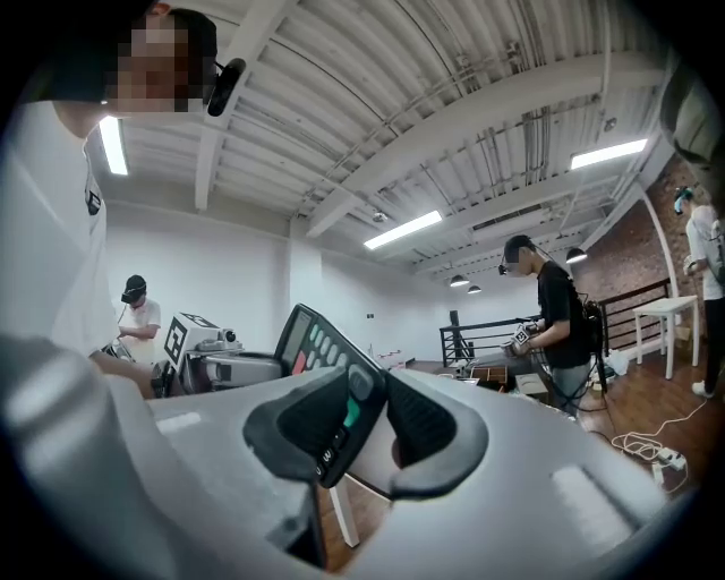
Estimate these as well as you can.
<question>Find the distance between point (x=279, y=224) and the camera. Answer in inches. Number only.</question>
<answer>96.0</answer>
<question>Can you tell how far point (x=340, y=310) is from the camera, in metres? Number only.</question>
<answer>3.044</answer>
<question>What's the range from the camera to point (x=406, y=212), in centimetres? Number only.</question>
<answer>275.1</answer>
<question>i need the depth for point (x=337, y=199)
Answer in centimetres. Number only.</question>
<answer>202.9</answer>
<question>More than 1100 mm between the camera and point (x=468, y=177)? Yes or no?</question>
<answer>Yes.</answer>
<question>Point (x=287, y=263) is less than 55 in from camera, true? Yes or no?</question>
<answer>No.</answer>
